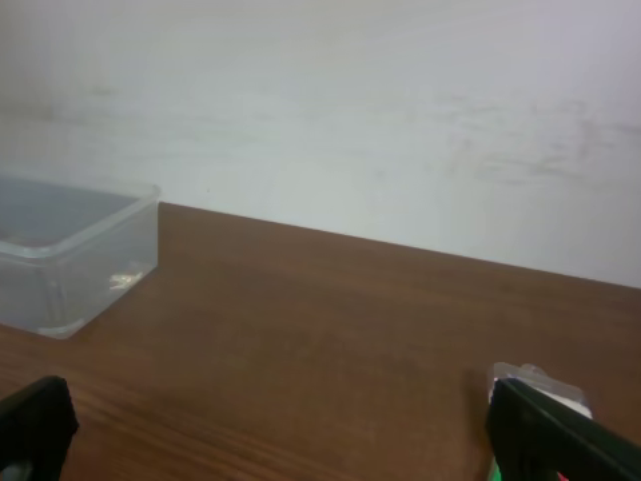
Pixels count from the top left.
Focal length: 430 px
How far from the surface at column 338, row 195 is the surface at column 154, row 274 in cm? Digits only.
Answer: 28.5
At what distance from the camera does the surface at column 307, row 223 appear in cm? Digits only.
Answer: 67.0
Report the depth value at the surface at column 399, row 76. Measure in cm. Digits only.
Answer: 56.0
